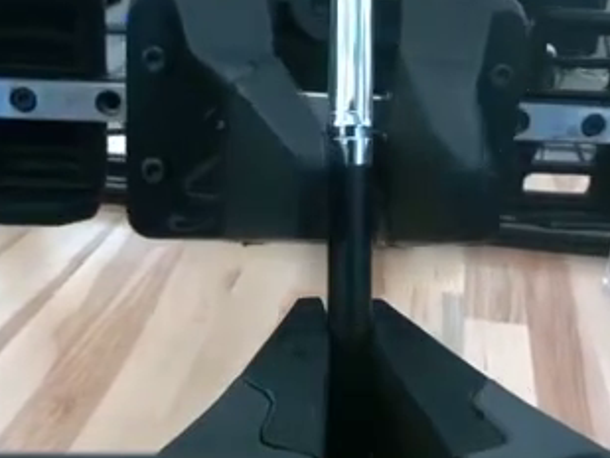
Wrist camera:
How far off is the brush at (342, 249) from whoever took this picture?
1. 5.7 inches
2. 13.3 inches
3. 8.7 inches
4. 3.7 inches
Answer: 4
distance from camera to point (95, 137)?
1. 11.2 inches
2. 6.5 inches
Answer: 2
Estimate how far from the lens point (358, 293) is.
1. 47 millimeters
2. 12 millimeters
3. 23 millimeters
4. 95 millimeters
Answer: 4
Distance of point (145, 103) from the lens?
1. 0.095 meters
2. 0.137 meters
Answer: 2
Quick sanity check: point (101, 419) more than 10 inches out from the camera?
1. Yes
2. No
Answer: 1
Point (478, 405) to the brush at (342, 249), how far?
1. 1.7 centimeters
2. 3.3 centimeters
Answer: 2
